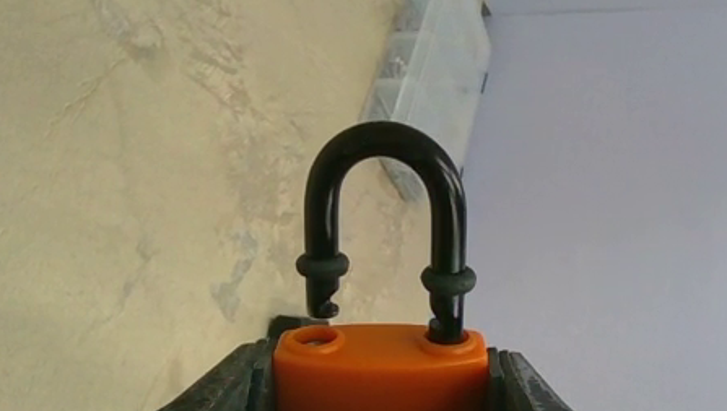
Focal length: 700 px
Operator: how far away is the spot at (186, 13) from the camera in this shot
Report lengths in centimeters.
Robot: 39.8 centimeters
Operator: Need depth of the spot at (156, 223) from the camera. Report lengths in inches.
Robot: 15.1 inches
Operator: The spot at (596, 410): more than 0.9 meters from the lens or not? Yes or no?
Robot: No
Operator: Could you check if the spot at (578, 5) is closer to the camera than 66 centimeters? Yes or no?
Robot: No
